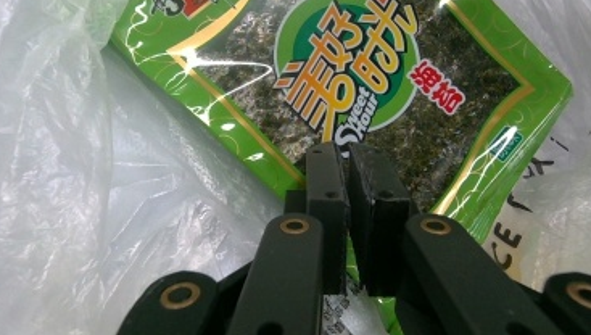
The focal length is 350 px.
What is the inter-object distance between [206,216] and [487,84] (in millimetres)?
109

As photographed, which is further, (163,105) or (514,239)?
(514,239)

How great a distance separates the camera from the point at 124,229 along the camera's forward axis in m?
0.101

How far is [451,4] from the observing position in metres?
0.121

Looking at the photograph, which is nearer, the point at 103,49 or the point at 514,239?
the point at 103,49

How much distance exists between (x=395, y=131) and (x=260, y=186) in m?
0.048

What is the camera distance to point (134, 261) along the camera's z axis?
0.324 feet

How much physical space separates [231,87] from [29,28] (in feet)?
0.168

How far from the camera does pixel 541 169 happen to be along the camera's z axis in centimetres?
17.5

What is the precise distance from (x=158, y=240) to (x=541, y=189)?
0.576 ft

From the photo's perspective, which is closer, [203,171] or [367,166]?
[367,166]

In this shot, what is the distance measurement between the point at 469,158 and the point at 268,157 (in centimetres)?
6.8

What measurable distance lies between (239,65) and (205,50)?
0.037ft

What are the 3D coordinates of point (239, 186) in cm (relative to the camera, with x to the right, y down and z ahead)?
(-1.9, 0.6, 11.7)

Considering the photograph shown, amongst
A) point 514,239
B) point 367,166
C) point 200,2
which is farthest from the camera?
point 514,239

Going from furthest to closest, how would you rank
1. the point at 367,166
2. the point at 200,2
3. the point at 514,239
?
the point at 514,239, the point at 200,2, the point at 367,166

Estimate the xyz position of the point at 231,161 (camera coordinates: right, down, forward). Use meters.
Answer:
(-0.021, -0.002, 0.118)

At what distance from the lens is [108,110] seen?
0.096 meters

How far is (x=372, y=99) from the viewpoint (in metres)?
0.117

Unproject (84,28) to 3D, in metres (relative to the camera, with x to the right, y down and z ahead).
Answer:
(-0.055, -0.036, 0.092)

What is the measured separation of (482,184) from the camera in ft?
0.367

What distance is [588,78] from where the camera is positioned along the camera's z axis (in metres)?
0.174

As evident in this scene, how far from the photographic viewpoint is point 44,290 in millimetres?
84
